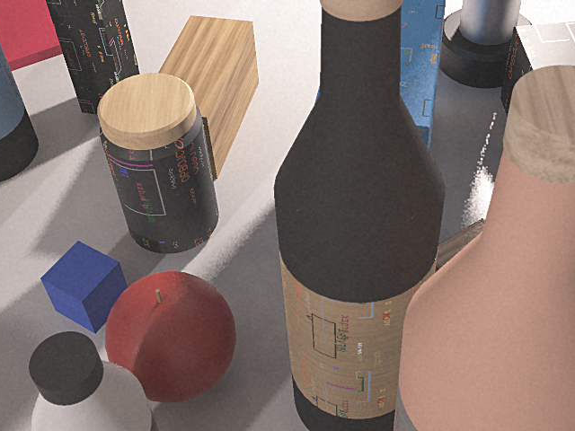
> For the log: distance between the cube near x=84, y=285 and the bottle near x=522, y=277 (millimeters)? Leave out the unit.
337
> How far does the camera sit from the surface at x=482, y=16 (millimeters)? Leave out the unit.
646
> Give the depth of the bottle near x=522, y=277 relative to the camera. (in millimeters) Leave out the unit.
251
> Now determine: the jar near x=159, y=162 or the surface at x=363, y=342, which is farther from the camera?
jar near x=159, y=162
